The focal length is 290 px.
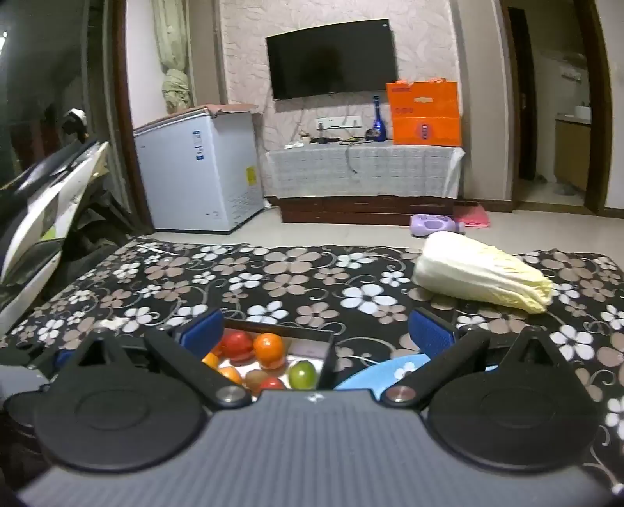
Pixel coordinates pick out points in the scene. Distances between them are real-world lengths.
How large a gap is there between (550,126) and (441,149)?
2.254m

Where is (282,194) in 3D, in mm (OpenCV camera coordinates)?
(-236, -312, 1961)

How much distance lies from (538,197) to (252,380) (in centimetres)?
274.5

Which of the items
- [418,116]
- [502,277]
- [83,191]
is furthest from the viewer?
[418,116]

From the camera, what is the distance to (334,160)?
1.724 meters

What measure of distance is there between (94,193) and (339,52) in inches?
70.02

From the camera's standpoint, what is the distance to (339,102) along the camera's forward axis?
6.403ft

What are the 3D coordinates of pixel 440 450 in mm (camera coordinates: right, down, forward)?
(22, 38, 38)

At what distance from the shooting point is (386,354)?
301 millimetres

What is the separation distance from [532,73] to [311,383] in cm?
356.9

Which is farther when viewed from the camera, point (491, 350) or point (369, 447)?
point (491, 350)

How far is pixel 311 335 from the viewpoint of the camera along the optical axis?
0.293m

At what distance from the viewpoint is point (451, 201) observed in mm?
1604

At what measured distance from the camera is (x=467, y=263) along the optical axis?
335mm

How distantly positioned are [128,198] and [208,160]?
0.960 m

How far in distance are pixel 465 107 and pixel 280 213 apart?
1.601 metres

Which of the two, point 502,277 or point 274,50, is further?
point 274,50

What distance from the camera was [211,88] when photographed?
2.119 metres

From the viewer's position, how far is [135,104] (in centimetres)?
182.5

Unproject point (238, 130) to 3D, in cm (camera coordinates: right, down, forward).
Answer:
(-56.5, -79.4, 194.0)

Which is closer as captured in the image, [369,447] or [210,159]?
[369,447]

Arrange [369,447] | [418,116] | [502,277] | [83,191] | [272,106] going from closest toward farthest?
[369,447]
[502,277]
[83,191]
[418,116]
[272,106]

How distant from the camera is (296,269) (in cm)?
50.6
